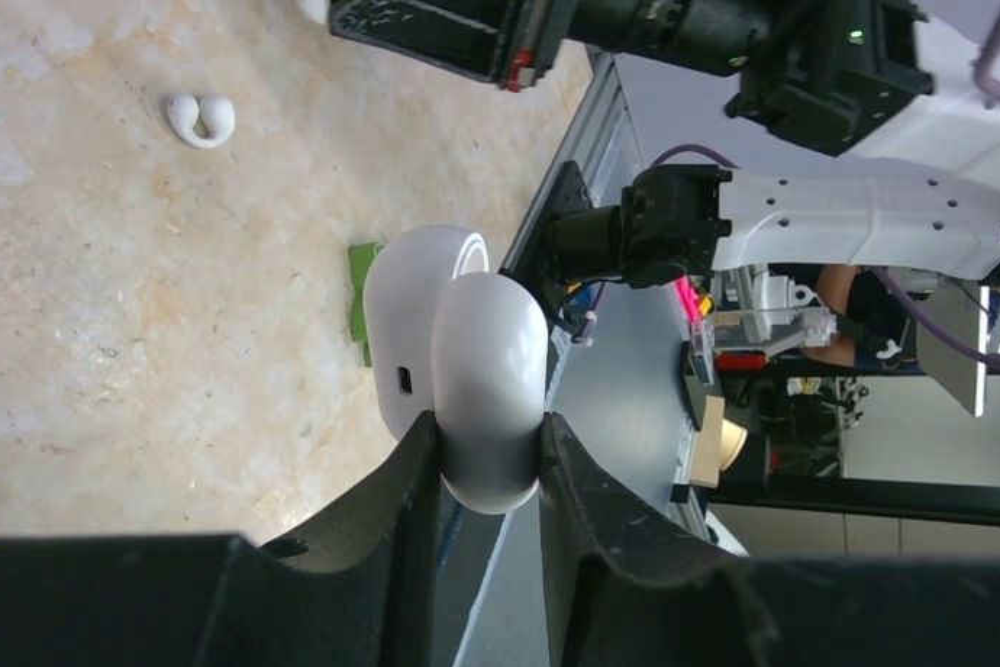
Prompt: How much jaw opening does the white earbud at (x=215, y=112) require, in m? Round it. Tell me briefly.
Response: My estimate is 0.03 m.

